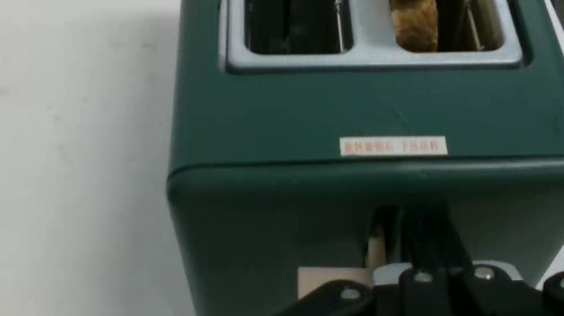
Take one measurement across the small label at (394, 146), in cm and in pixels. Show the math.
Physical size ≈ 3.1 cm
Endpoints: (339, 146), (446, 146)
Apparent size = 446 − 339 = 107 px
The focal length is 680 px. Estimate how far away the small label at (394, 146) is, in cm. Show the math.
Depth = focal length × physical size / apparent size = 680 × 3.1 / 107 = 19.7 cm
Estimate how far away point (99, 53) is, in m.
0.43
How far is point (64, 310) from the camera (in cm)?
33.1
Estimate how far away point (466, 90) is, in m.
0.21
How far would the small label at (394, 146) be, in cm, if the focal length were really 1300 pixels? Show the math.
Depth = focal length × physical size / apparent size = 1300 × 3.1 / 107 = 37.7 cm
